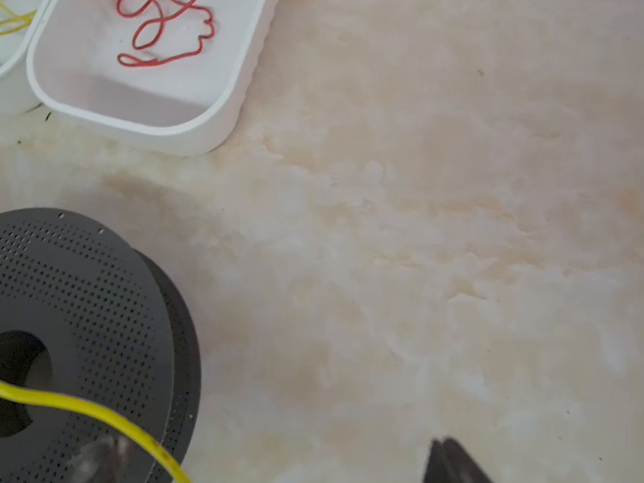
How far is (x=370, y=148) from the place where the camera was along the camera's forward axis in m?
0.388

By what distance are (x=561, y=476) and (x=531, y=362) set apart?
0.061 meters

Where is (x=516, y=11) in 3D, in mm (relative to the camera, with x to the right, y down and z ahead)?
(157, -178, 416)

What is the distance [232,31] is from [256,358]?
0.827 feet

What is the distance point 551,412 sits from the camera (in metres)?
0.343

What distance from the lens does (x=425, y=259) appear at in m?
0.367

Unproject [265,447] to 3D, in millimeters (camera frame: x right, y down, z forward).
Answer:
(-39, 122, 339)

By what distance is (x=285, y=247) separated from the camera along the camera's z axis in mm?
370

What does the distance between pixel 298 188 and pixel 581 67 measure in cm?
23.7

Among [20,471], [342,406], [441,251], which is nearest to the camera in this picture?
[20,471]

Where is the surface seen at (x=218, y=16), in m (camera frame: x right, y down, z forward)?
(-0.091, -0.185, 0.416)

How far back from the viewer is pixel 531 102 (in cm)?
39.5

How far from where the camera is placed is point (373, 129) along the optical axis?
15.43 inches

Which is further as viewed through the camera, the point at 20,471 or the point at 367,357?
the point at 367,357

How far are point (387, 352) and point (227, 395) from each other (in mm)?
110

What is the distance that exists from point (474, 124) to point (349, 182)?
105mm

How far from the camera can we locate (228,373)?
1.147ft

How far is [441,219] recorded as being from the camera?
374 millimetres

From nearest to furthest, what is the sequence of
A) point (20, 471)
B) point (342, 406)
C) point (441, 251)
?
point (20, 471) < point (342, 406) < point (441, 251)

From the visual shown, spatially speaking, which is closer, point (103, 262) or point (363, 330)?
point (103, 262)

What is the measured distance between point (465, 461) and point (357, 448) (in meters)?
0.261

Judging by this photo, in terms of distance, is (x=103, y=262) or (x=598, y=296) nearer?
(x=103, y=262)

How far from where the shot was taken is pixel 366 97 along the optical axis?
15.70 inches
